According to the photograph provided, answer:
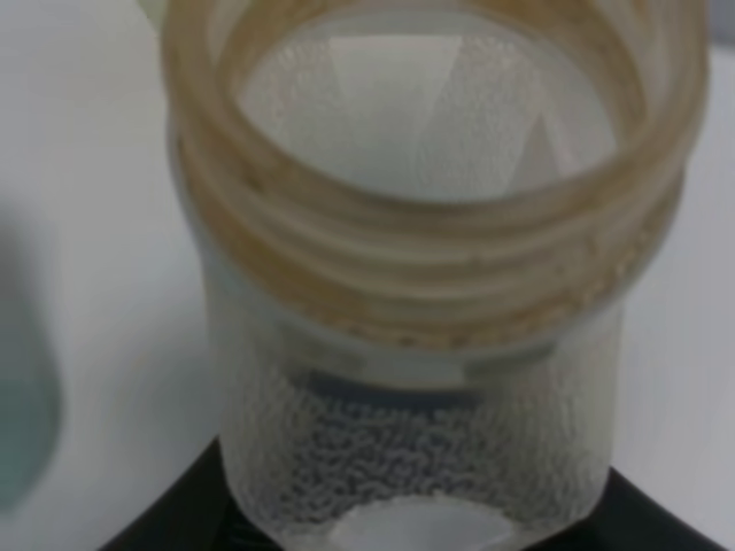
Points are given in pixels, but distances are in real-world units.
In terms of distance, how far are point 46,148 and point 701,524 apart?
0.270 meters

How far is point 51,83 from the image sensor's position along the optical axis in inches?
11.72

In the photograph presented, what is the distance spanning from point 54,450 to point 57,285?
61 millimetres

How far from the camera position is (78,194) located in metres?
0.273

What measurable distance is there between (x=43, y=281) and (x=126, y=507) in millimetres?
91

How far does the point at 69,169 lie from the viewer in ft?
0.913

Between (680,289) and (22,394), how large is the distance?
0.742ft

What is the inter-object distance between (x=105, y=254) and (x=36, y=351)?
42mm

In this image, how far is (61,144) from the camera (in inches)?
11.18

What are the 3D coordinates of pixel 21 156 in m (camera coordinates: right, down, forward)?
(-0.139, -0.050, 0.284)

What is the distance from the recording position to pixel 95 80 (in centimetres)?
29.6

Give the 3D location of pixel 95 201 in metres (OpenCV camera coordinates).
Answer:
(-0.105, -0.031, 0.271)

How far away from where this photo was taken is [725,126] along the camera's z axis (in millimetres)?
261

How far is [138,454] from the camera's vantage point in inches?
9.11

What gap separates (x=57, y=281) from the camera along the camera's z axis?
10.15 inches

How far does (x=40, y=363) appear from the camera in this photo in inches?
9.64

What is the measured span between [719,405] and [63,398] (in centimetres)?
21.3

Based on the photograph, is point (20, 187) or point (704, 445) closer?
point (704, 445)

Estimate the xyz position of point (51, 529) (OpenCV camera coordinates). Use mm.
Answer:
(-99, 79, 220)
